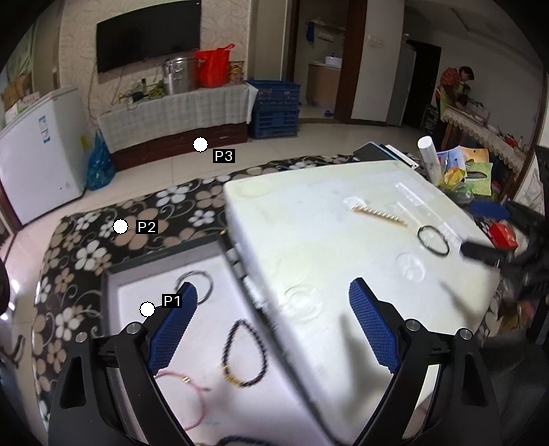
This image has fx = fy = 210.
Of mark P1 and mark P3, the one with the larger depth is mark P3.
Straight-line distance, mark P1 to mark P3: 153.3 cm.
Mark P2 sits 31.4 cm from the camera.
